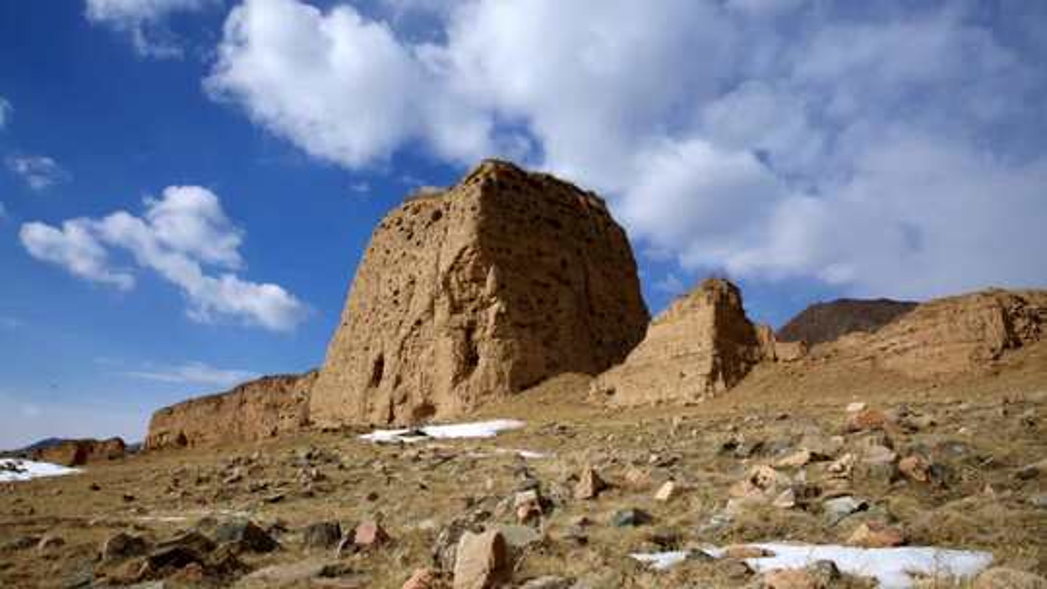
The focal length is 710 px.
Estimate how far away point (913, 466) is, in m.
6.805
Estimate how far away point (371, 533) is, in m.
6.309
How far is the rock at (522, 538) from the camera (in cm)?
588.9
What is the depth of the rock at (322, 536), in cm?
683.0
